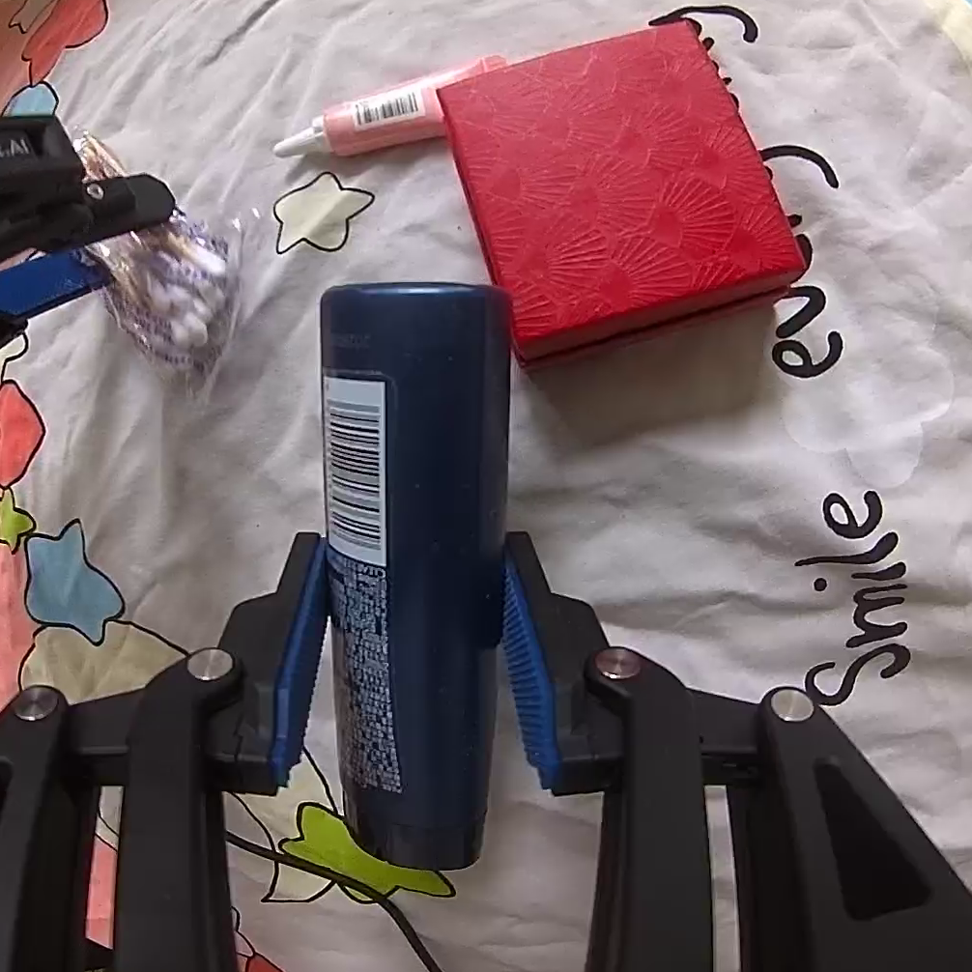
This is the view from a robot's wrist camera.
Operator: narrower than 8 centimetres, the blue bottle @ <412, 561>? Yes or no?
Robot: yes
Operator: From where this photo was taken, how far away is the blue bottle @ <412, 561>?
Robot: 3.8 inches
